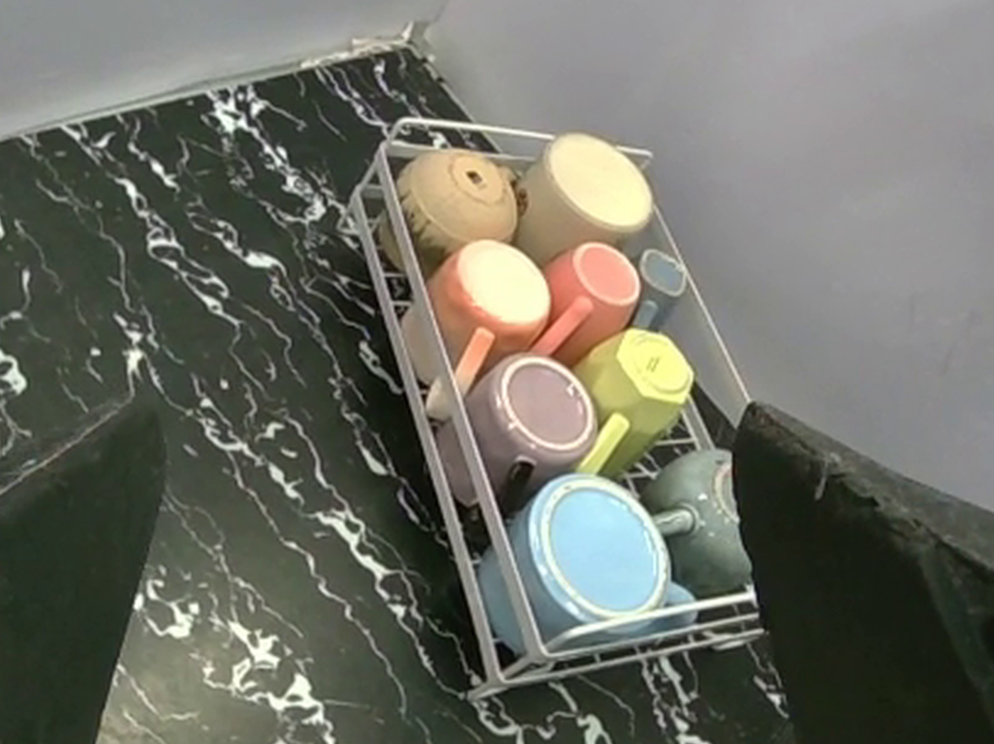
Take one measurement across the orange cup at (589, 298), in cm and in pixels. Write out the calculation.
Actual span ~ 8.8 cm
Edge pixels: (580, 360), (598, 244)
Apparent span = sqrt((598 - 580)**2 + (360 - 244)**2) = 117 px
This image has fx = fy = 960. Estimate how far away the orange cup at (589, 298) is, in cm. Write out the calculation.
Distance from the camera = focal length * actual span / apparent span = 960 * 8.8 / 117 = 72.2 cm
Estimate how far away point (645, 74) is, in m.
0.903
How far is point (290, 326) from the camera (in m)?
0.746
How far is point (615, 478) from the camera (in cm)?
72.0
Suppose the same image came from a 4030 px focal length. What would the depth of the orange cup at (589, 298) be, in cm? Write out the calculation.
Distance from the camera = focal length * actual span / apparent span = 4030 * 8.8 / 117 = 303.1 cm
